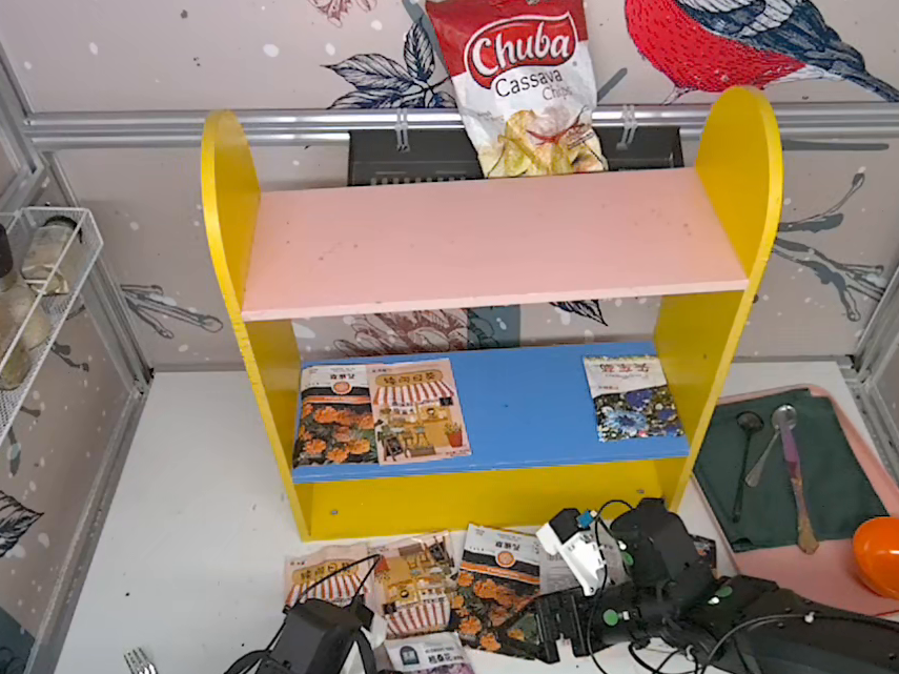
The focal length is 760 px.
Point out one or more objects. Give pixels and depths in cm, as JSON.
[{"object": "lower marigold seed bag", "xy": [336, 406], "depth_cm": 99.0}, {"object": "blue flower seed bag", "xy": [634, 399], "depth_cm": 99.6}, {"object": "black spoon", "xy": [751, 423], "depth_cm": 114.1}, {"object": "silver spoon", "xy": [784, 416], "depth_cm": 113.7}, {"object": "yellow two-tier shelf", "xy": [428, 360], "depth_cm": 103.1}, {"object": "pale spice jar", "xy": [52, 249], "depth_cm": 87.7}]
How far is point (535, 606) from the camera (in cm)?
75.6
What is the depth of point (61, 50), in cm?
90.2
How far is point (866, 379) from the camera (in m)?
1.271
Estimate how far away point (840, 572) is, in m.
0.989
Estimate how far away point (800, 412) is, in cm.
114.2
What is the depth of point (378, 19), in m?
0.892
